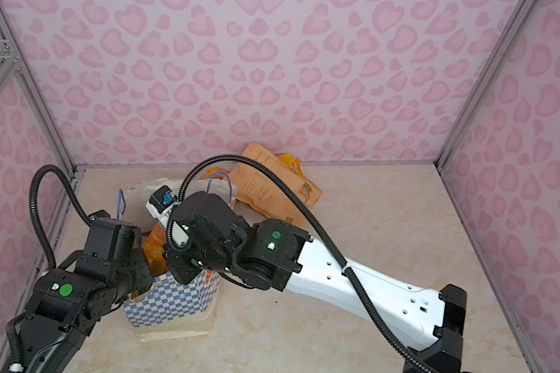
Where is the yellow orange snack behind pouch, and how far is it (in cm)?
(287, 157), 117.8 cm
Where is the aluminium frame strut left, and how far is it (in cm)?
(1, 71), 87.7 cm
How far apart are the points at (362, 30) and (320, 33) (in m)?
0.103
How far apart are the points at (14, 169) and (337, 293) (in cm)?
87.2
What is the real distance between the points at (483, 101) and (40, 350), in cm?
117.2
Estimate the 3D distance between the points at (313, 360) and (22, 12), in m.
1.025
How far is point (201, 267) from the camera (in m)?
0.583
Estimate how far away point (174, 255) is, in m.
0.592
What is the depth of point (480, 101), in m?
1.059
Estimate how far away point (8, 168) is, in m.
0.960
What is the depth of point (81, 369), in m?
0.842
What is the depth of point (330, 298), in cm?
48.6
